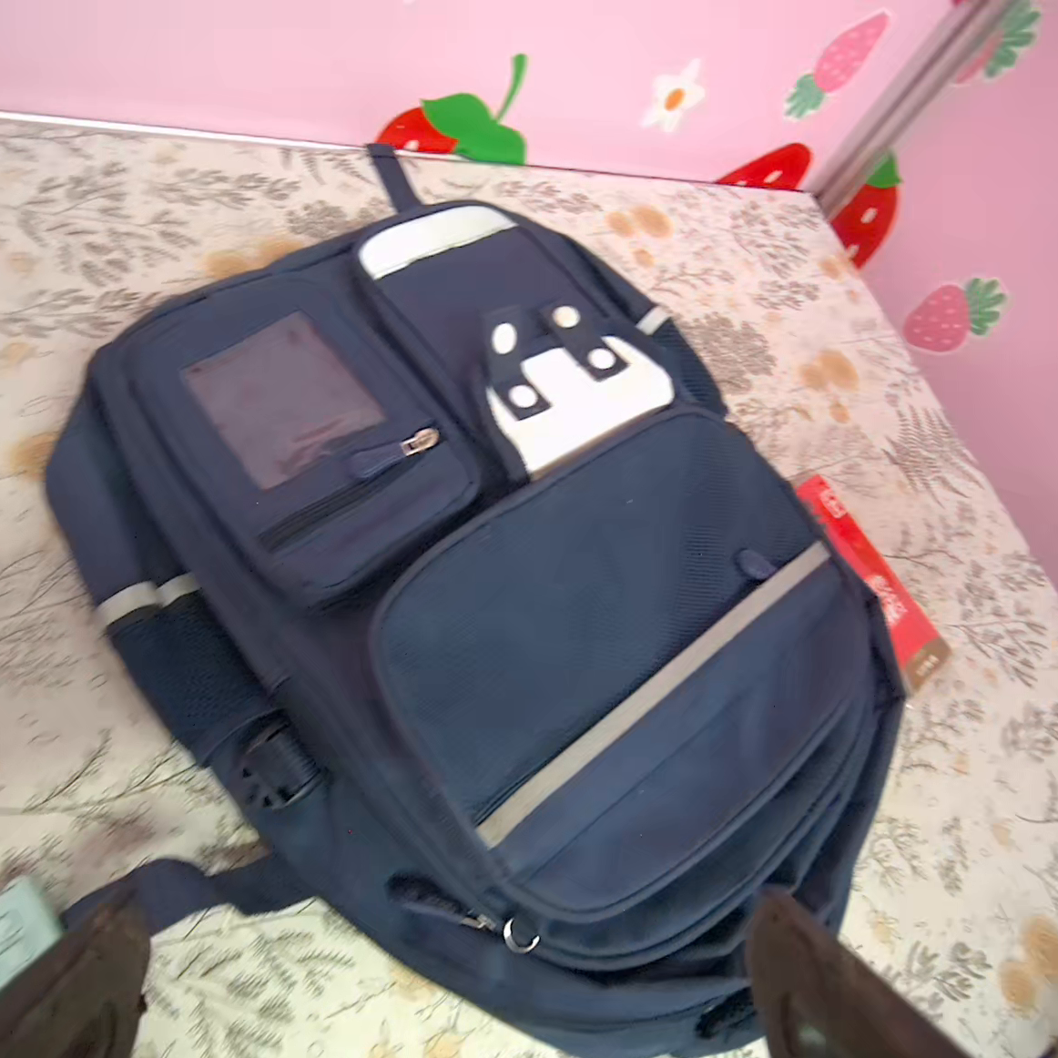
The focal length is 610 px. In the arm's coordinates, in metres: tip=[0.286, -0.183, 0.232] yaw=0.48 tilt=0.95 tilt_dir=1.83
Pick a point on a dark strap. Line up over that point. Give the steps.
Dark strap: at (169, 881)
Spot straight below the gripper: (310, 904)
Offset right in the image: about -0.061 m
Offset up in the image: about 0.009 m
Image right, in the arm's axes = (cos(yaw), sin(yaw)) = (cos(0.48), sin(0.48)) = (0.887, 0.462)
Image up, in the arm's axes = (-sin(yaw), cos(yaw)) = (-0.462, 0.887)
Move = offset right * image right + offset up * image up = -0.061 * (0.887, 0.462) + 0.009 * (-0.462, 0.887) = (-0.058, -0.020) m
Goal = tip + move = (0.286, -0.183) + (-0.058, -0.020) = (0.228, -0.203) m
Distance to move = sqrt((-0.058)^2 + (-0.020)^2) = 0.061 m
Lined up before moving (within 0.02 m)? 0.061 >= 0.02, so no
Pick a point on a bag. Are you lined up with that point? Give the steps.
Bag: at (485, 612)
Spot straight below the gripper: (310, 904)
Offset right in the image: about 0.058 m
Offset up in the image: about 0.106 m
Image right, in the arm's axes = (cos(yaw), sin(yaw)) = (cos(0.48), sin(0.48)) = (0.887, 0.462)
Image up, in the arm's axes = (-sin(yaw), cos(yaw)) = (-0.462, 0.887)
Move = offset right * image right + offset up * image up = 0.058 * (0.887, 0.462) + 0.106 * (-0.462, 0.887) = (0.002, 0.121) m
Goal = tip + move = (0.286, -0.183) + (0.002, 0.121) = (0.288, -0.062) m
Distance to move = sqrt(0.002^2 + 0.121^2) = 0.121 m
Lined up (within 0.02 m)? 0.121 >= 0.02, so no
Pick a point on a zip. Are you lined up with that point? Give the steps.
Zip: at (376, 464)
Spot straight below the gripper: (310, 904)
Offset right in the image: about 0.009 m
Offset up in the image: about 0.184 m
Image right, in the arm's axes = (cos(yaw), sin(yaw)) = (cos(0.48), sin(0.48)) = (0.887, 0.462)
Image up, in the arm's axes = (-sin(yaw), cos(yaw)) = (-0.462, 0.887)
Move = offset right * image right + offset up * image up = 0.009 * (0.887, 0.462) + 0.184 * (-0.462, 0.887) = (-0.077, 0.167) m
Goal = tip + move = (0.286, -0.183) + (-0.077, 0.167) = (0.209, -0.016) m
Distance to move = sqrt((-0.077)^2 + 0.167^2) = 0.184 m
Lined up (within 0.02 m)? 0.184 >= 0.02, so no
